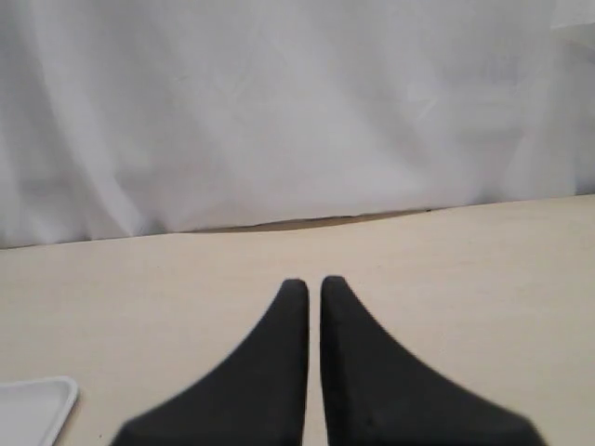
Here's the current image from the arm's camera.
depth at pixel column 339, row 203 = 66.7 cm
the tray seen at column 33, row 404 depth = 42.3 cm
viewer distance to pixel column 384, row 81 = 59.2 cm
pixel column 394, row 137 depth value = 62.5 cm
